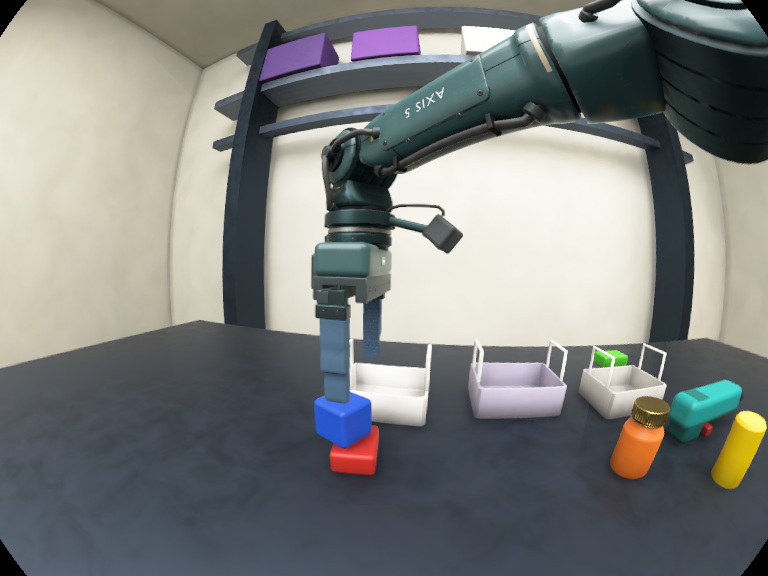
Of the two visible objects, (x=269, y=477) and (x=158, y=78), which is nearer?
(x=269, y=477)

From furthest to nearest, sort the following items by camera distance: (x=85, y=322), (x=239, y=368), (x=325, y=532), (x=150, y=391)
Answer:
(x=85, y=322) → (x=239, y=368) → (x=150, y=391) → (x=325, y=532)

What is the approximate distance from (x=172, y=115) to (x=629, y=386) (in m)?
2.56

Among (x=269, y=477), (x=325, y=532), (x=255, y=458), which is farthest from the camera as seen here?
(x=255, y=458)

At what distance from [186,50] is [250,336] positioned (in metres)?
2.12

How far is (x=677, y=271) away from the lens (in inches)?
28.79

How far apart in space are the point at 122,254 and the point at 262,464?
1.67 metres

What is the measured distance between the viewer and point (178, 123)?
1.32 m

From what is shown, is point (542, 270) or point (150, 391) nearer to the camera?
point (150, 391)

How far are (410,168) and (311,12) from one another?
6.038 ft

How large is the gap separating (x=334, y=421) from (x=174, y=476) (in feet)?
0.68

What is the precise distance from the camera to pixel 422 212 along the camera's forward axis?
3.767 ft

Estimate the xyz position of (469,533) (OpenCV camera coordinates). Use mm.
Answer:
(76, 218, 168)

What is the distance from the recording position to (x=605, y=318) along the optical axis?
3.314 feet

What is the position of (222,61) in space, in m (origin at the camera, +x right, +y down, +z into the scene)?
(-1.204, -1.688, 1.314)

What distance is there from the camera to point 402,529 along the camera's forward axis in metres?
0.18

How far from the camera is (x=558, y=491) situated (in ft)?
0.65

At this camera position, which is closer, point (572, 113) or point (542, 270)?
point (572, 113)

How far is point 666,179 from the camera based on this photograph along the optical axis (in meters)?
0.73

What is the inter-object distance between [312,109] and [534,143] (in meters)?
1.12

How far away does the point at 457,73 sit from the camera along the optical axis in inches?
5.30

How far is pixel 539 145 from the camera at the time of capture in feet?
3.33

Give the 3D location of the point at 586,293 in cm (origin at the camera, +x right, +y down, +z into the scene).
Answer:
(92.2, 2.5, 102.6)
